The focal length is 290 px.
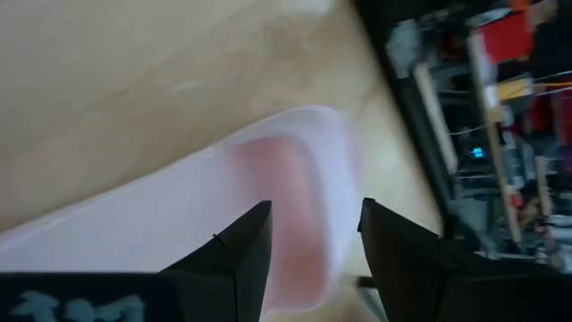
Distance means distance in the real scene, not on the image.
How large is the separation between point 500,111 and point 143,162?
234.1 centimetres

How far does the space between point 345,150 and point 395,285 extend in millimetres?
207

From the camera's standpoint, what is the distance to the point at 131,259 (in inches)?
4.97

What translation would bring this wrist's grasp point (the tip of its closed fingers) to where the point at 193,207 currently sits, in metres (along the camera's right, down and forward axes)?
(-0.060, 0.005, 0.042)

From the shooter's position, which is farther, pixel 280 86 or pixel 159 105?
pixel 280 86

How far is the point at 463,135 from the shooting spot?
8.135 feet

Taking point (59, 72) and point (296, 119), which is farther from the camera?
point (296, 119)

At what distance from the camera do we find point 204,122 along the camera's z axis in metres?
0.163

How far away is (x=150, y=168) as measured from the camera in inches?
5.39

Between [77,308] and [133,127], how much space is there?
0.112 meters

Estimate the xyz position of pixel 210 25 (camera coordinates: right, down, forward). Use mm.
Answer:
(-46, -82, 173)

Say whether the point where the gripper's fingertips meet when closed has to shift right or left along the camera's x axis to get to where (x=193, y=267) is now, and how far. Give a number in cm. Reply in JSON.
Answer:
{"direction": "left", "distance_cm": 3.0}

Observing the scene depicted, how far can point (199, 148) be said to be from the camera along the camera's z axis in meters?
0.158

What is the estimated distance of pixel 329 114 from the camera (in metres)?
0.263

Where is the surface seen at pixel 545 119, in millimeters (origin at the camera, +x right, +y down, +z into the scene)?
(3414, -574, 3787)

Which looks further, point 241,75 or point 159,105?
point 241,75

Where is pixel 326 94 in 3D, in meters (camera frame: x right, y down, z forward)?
(0.036, -0.062, 0.264)

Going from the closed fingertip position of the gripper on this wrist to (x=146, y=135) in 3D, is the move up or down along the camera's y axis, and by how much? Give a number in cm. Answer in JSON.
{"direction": "up", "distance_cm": 3.1}

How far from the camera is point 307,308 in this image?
21.1 centimetres

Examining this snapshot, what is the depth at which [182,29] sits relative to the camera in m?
0.158

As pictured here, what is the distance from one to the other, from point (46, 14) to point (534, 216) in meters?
3.875

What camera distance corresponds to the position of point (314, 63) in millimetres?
255

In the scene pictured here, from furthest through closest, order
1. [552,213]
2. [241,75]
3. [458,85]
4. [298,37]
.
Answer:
[552,213] → [458,85] → [298,37] → [241,75]

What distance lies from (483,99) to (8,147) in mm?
2135

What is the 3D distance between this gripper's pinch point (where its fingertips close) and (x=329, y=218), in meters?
0.140

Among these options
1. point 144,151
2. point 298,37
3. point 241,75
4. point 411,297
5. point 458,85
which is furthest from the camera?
point 458,85

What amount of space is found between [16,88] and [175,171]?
0.067 meters
